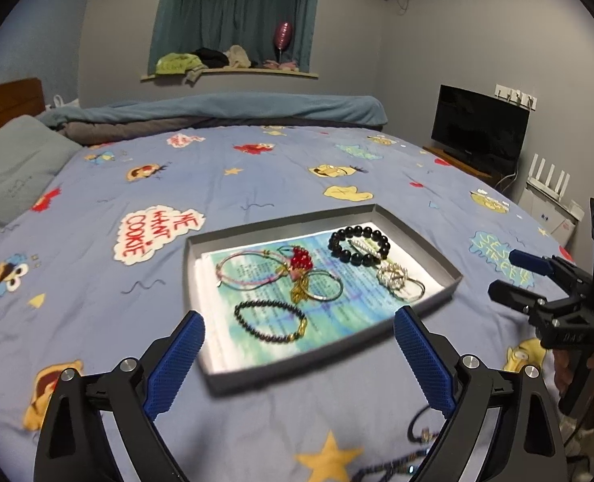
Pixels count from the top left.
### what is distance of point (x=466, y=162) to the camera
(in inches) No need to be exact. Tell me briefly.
Around 51 inches.

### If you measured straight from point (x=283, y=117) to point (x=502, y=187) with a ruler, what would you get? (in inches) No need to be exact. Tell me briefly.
Roughly 52 inches in a straight line.

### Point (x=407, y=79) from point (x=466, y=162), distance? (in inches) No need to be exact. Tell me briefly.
The distance is about 43 inches.

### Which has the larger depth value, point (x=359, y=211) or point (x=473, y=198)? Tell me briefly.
Point (x=473, y=198) is more distant.

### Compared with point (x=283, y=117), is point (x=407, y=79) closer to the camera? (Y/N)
N

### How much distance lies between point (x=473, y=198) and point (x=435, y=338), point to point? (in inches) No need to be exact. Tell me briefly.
Roughly 26 inches in a straight line.

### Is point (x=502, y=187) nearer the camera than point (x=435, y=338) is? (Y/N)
N

